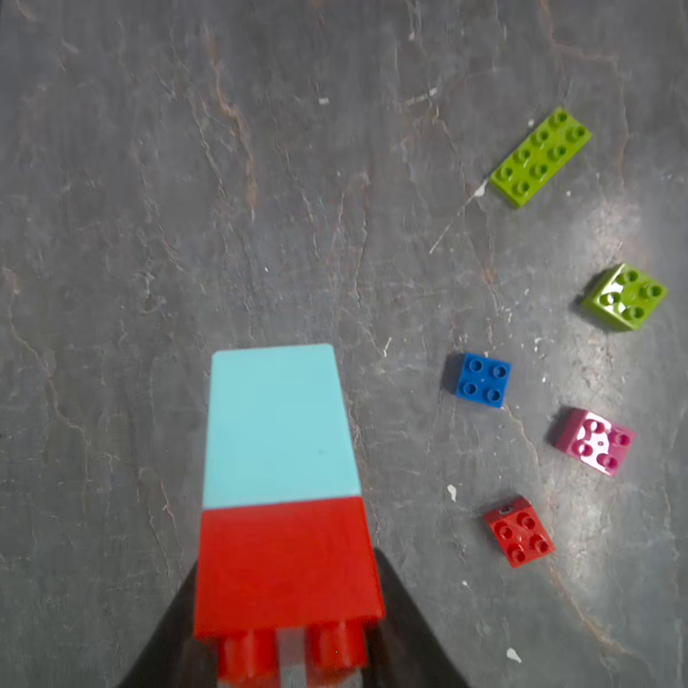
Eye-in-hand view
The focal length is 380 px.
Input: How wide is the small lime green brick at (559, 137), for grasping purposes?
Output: 3.1 cm
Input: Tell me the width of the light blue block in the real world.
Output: 3.1 cm
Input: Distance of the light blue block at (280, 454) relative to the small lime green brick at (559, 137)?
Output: 32.4 cm
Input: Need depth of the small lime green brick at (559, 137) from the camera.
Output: 27.8 cm
